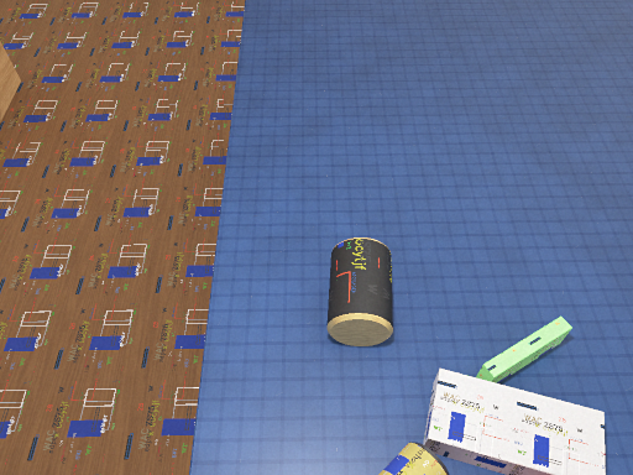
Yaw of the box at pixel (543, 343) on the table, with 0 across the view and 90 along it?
30 degrees
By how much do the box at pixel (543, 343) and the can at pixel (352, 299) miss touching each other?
102 millimeters
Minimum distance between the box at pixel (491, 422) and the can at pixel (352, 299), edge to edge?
64 millimeters
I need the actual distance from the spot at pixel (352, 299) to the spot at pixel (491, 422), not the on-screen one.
186 millimeters
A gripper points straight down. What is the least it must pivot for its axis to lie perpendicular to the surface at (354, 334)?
90 degrees
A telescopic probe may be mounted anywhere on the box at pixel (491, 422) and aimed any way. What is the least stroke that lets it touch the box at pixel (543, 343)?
5 millimeters
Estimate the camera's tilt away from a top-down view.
37 degrees
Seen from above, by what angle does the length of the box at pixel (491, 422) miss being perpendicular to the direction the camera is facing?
16 degrees
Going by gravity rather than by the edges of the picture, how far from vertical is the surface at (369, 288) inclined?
78 degrees
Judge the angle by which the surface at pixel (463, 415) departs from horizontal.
0 degrees
